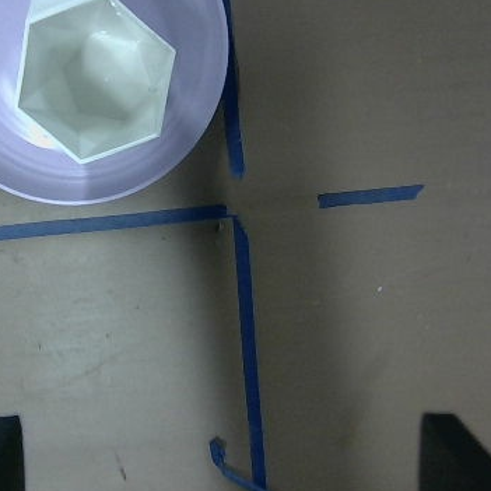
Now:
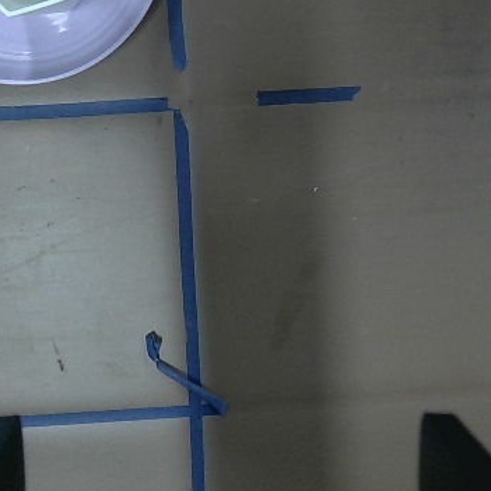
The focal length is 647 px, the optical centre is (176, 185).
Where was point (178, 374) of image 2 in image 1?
[243, 478]
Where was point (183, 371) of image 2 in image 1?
[249, 475]
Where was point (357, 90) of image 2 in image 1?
[420, 188]
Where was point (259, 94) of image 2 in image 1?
[320, 197]
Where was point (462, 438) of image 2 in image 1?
on the gripper
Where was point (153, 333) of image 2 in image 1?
[217, 439]
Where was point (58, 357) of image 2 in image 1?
[119, 466]
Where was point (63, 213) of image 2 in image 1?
[122, 323]
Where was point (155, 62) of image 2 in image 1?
[213, 169]
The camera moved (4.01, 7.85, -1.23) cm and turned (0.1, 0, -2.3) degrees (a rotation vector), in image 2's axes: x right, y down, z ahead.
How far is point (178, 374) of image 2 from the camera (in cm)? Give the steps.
In image 1: (243, 478)
Lens distortion: small
Corrected for the turn = (243, 478) rotated by (-0.1, 0, 2.3) degrees = (231, 482)
Shift in y = 482 - 374 = 108 px
Pixels from centre = 482 - 185 = 297 px
Depth = (focal length · move down - pixels from centre · move ahead) / shift = (647 · 7.85 - 297 · (-1.23)) / 108 = (5078.95 - (-365.31)) / 108 = 5444.26 / 108 = 50.4 cm
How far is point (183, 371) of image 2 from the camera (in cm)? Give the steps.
In image 1: (249, 475)
Lens distortion: small
Corrected for the turn = (249, 475) rotated by (-0.1, 0, 2.3) degrees = (237, 479)
Shift in y = 479 - 371 = 108 px
Pixels from centre = 479 - 185 = 294 px
Depth = (focal length · move down - pixels from centre · move ahead) / shift = (647 · 7.85 - 294 · (-1.23)) / 108 = (5078.95 - (-361.62)) / 108 = 5440.57 / 108 = 50.4 cm
